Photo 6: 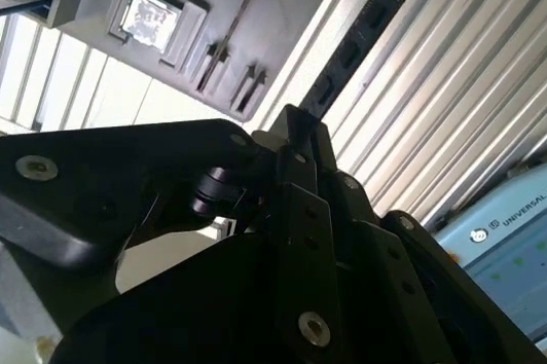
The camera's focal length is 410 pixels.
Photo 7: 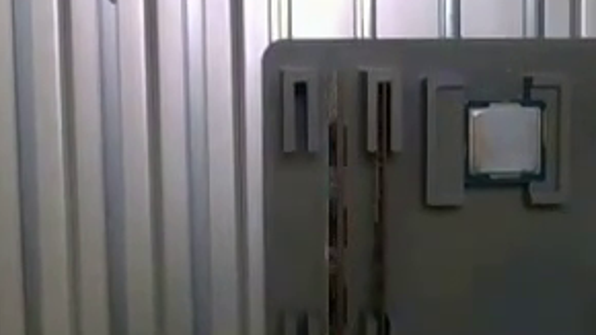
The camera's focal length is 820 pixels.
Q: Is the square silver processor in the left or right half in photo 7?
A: right
